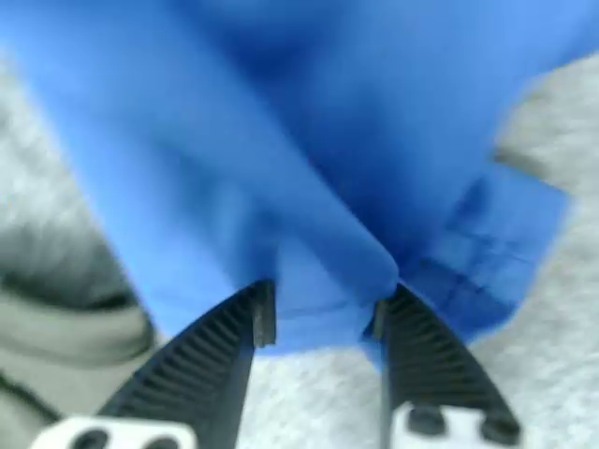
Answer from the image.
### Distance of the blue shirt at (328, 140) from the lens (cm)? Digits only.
13.2

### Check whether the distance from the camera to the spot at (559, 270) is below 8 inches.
Yes.

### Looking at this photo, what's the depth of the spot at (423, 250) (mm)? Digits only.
140

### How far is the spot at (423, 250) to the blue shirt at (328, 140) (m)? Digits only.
0.048

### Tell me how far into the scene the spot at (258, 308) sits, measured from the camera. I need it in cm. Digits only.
11.9

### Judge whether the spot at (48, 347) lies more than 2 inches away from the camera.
Yes.

